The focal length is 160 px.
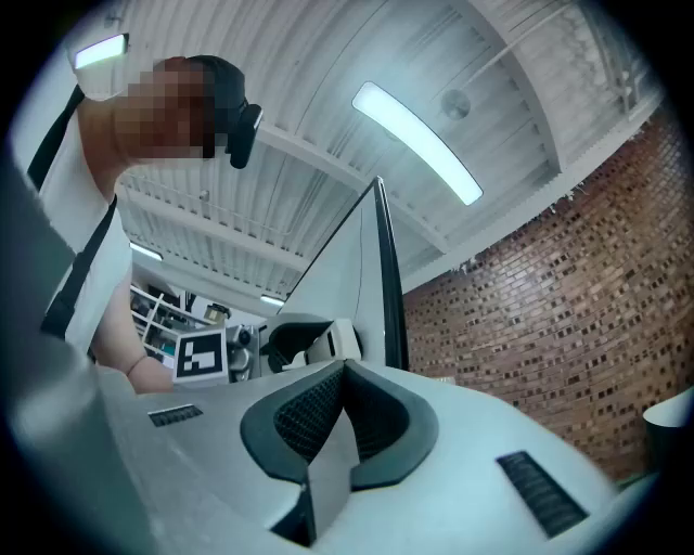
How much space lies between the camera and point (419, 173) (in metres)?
1.413

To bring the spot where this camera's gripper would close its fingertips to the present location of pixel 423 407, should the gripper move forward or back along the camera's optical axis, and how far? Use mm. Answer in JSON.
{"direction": "back", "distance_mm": 40}

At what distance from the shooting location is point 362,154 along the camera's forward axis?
4.351ft

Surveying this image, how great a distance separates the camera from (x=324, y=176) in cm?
153.6

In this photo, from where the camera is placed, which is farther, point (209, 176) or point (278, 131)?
point (209, 176)

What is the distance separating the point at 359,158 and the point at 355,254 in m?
1.492

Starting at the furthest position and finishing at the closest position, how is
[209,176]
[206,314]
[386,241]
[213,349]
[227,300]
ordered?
[227,300], [206,314], [209,176], [386,241], [213,349]

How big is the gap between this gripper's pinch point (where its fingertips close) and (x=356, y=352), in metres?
0.080

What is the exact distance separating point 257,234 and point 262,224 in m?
0.278

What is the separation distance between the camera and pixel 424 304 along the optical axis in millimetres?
2060

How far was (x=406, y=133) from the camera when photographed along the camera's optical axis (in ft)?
2.702

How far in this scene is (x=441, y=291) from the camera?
6.203 feet

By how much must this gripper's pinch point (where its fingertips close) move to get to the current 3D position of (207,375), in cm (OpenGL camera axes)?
(-12.8, -4.6, -1.1)

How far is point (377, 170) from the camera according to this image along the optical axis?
1449 mm

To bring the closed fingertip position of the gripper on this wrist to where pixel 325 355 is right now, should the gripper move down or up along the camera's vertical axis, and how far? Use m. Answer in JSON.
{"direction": "down", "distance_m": 0.049}

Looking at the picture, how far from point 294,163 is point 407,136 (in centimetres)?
111.5

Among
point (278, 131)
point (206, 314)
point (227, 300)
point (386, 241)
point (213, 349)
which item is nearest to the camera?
point (213, 349)

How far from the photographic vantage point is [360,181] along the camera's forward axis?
1406 millimetres

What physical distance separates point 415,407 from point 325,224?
2.160 metres

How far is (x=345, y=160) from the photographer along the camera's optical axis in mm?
1393

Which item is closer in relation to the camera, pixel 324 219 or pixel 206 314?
pixel 324 219

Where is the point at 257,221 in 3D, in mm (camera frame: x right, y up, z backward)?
(-1214, 745, -2075)

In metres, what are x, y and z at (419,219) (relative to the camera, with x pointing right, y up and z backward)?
(0.880, 0.654, -1.777)

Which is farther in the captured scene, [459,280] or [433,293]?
[433,293]

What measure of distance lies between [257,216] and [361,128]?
1653 millimetres

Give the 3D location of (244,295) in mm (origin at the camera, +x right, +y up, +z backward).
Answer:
(-2498, -514, -3714)

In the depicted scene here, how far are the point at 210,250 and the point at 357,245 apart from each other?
3560 mm
